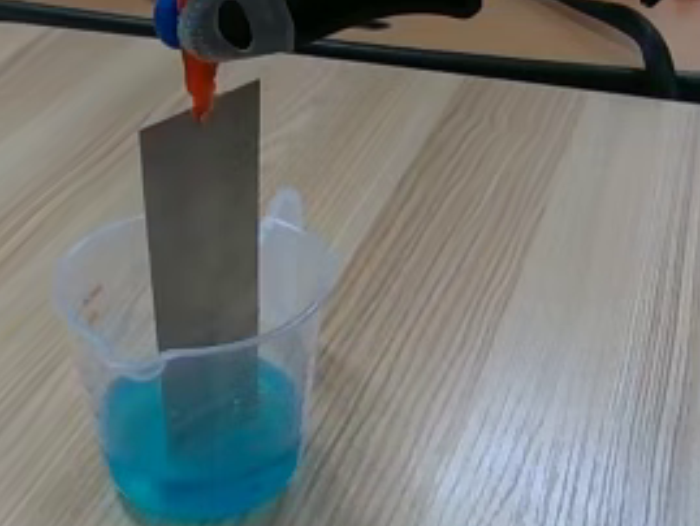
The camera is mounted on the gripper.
* **true distance the point at (446,329) to the point at (40,141):** 12 inches
* **the point at (404,415) depth estimate:** 16 inches
* **the point at (40,141) depth beyond the point at (521,298):** 5 inches
* **the point at (446,329)/the point at (136,24) farther from lens:** The point at (136,24)
* **depth at the point at (308,154):** 24 inches
* **distance from camera to the point at (251,110):** 12 inches
